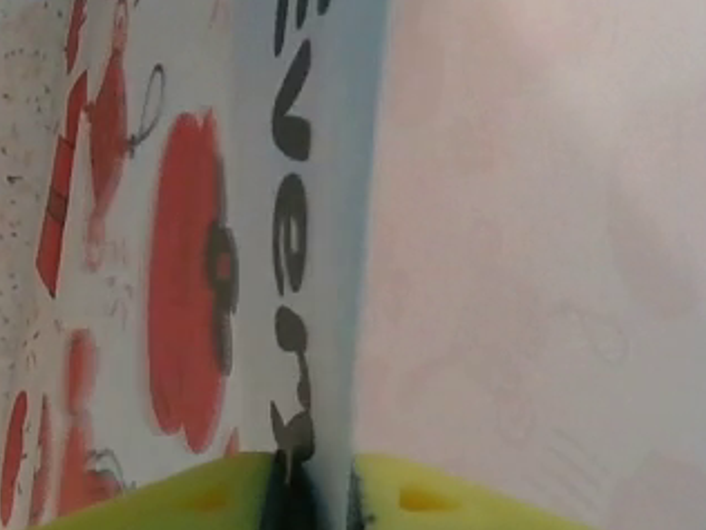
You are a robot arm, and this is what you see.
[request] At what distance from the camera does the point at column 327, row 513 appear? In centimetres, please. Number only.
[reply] 8
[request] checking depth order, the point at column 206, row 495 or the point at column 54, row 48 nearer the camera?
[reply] point at column 206, row 495
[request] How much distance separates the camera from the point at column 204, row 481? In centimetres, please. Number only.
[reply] 8
